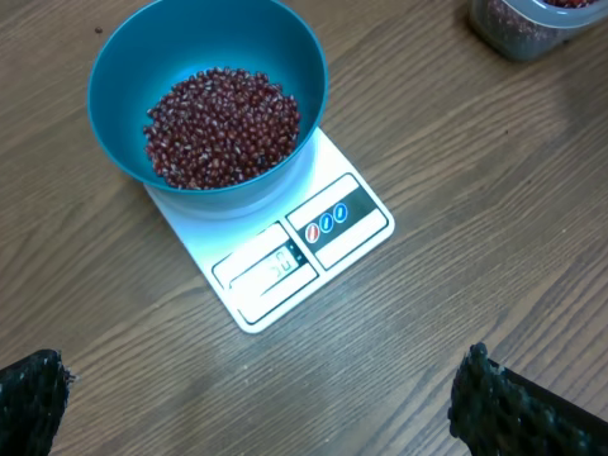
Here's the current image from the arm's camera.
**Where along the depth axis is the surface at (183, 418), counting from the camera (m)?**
0.305 m.

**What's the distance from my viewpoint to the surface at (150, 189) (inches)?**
13.2 in.

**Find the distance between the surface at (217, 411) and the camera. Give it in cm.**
30.8 cm.

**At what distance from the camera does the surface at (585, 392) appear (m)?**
0.325 m.

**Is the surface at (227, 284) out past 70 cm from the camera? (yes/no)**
No.

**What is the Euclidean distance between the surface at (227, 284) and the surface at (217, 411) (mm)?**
96 mm.

